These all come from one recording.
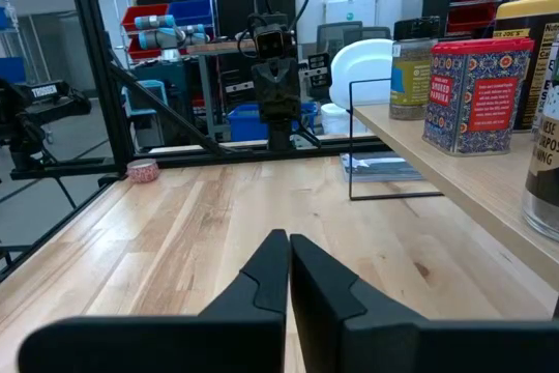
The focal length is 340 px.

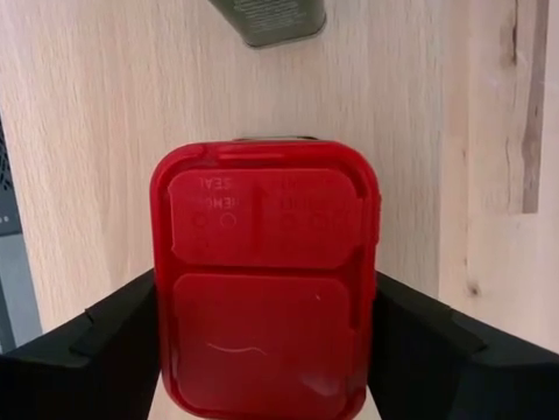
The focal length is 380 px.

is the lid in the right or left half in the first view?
right

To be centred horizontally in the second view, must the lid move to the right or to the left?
right

